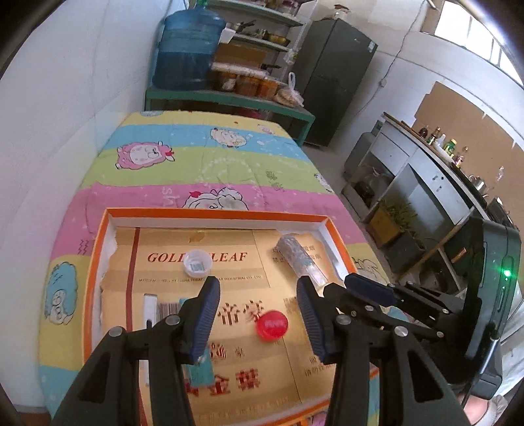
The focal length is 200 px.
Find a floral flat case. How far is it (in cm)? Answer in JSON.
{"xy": [300, 257], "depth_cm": 23.4}
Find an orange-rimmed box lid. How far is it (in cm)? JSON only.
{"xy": [215, 213], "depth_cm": 23.2}
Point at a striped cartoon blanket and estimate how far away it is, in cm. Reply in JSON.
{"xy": [203, 163], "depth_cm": 34.4}
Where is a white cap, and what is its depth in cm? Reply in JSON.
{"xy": [197, 263], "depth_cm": 19.7}
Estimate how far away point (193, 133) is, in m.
0.416
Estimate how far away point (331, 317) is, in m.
0.080
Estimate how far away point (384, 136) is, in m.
1.079
